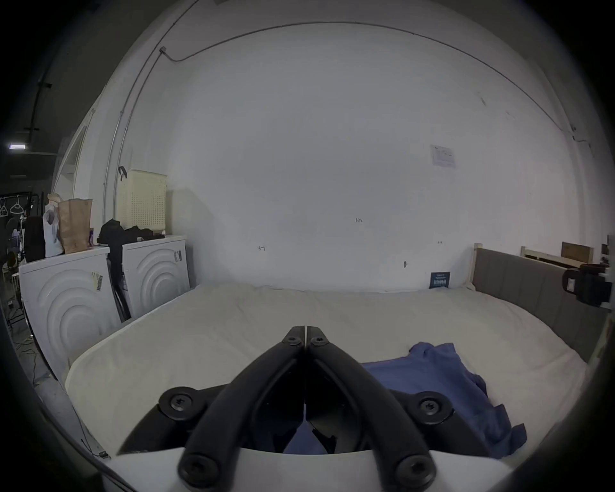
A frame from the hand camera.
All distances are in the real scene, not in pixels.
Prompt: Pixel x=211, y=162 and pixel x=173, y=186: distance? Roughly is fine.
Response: approx. 463 mm

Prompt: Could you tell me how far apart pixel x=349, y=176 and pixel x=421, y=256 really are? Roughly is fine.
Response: approx. 732 mm

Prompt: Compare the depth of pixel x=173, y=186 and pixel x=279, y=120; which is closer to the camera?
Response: pixel x=279, y=120

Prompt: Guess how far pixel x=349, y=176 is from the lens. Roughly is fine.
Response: approx. 1105 mm

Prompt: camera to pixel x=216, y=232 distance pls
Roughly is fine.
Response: approx. 1263 mm

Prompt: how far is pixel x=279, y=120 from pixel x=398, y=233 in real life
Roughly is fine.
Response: approx. 1152 mm

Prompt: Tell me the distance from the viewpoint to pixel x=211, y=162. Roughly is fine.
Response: approx. 1202 mm

